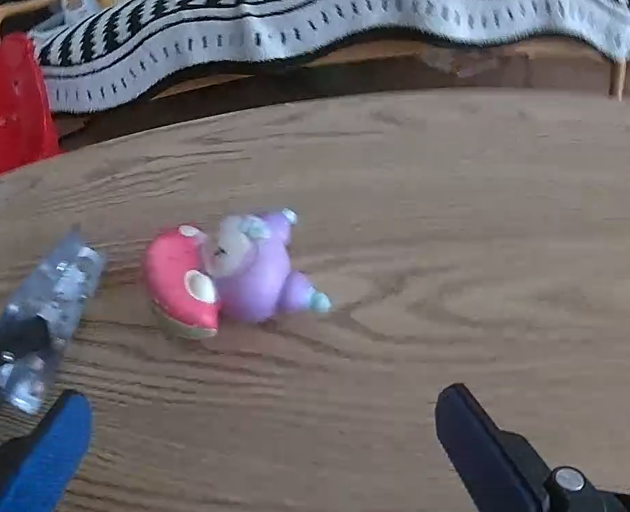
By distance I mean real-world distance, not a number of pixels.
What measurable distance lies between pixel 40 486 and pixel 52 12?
1.56 metres

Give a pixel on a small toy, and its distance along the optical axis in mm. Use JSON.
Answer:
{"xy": [234, 272], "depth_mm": 167}

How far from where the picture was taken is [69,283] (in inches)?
8.10

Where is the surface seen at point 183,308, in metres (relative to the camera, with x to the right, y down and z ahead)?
(-0.052, 0.021, 0.160)

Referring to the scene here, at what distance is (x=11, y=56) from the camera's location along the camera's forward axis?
0.70m

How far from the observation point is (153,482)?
143 millimetres

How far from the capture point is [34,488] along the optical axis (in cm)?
6.4

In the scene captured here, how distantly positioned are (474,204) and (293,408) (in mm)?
145

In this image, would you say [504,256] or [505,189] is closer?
[504,256]

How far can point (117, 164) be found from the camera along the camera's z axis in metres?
0.32

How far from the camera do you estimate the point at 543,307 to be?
0.17 m

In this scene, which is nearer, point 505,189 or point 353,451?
point 353,451

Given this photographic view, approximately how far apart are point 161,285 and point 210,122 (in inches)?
8.36

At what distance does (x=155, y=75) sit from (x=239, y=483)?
883 millimetres

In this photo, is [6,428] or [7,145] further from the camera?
[7,145]

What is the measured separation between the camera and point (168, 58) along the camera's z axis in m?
0.79

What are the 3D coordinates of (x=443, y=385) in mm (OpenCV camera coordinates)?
(52, 50, 157)

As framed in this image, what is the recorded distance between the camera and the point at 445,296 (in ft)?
0.60
